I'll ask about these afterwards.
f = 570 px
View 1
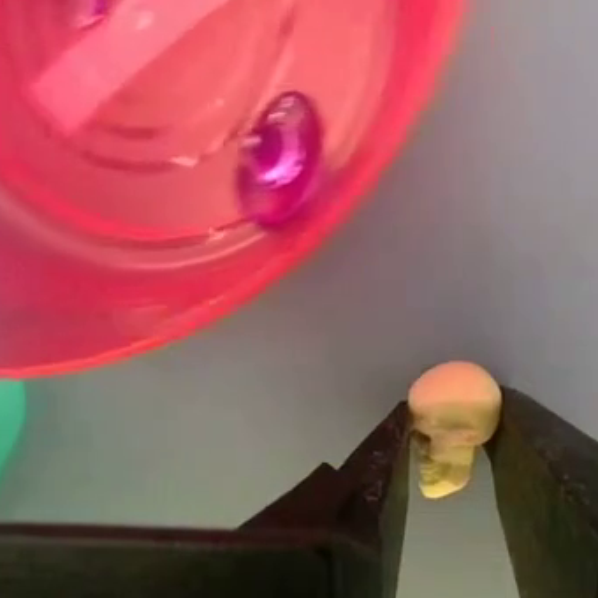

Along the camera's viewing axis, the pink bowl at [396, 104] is 10.0 cm out.
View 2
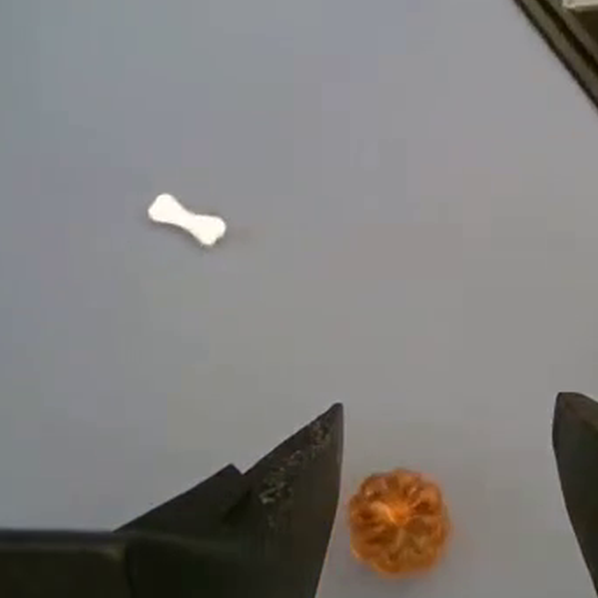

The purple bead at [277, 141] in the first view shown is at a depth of 10.2 cm.
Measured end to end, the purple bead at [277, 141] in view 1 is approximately 2.4 cm.
